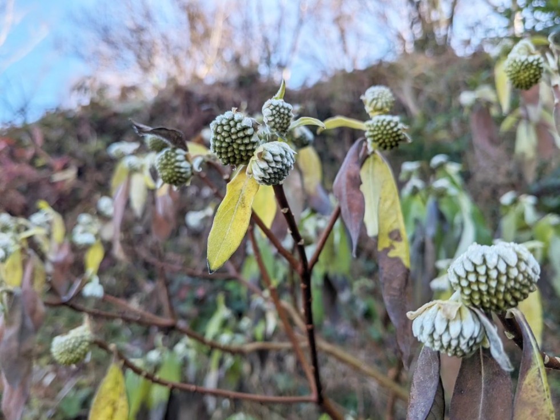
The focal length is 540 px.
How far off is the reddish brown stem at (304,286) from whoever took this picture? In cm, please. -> 29.8 cm.
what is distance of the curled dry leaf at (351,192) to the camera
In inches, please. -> 10.8 in.
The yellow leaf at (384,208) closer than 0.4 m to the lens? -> Yes.
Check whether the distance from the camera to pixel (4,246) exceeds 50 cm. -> No.
